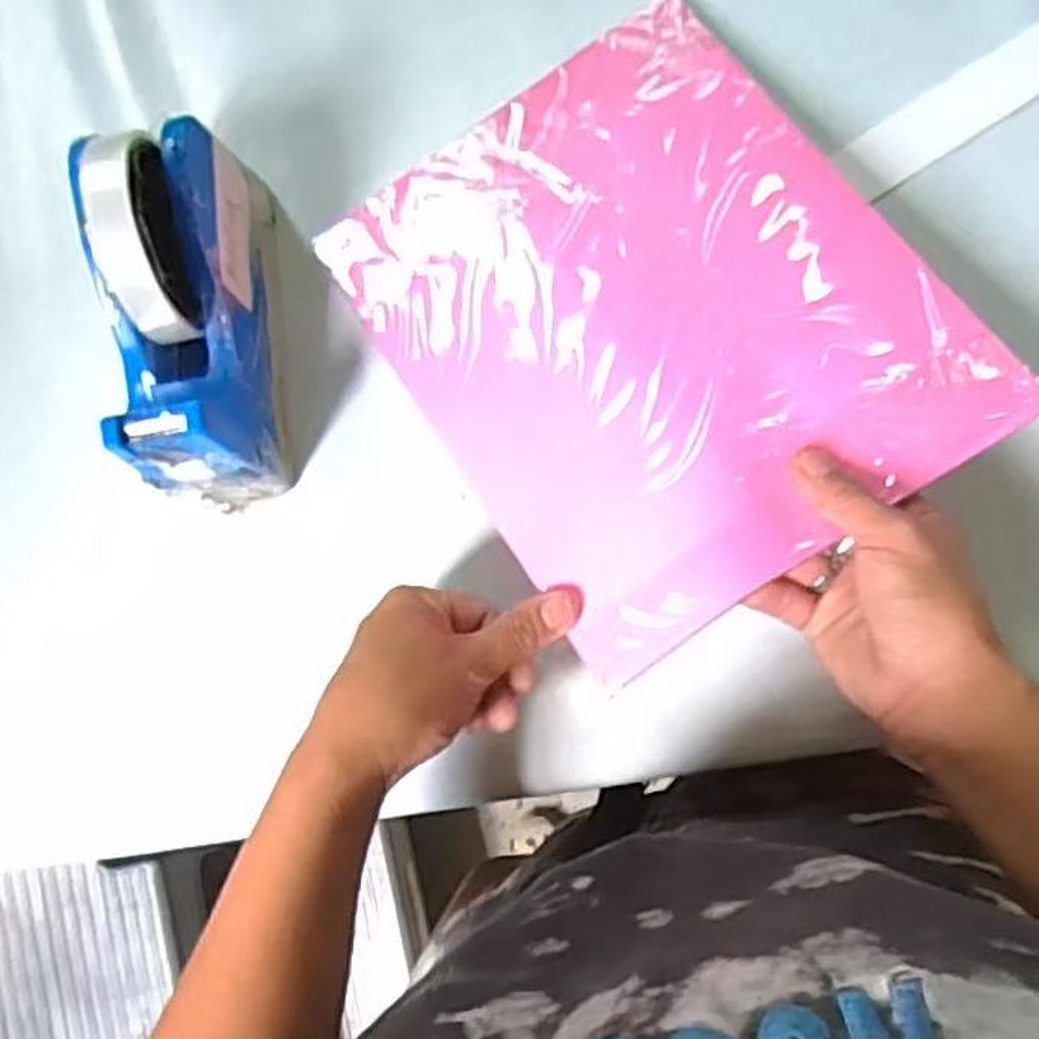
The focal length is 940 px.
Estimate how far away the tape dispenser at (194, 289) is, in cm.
42.6
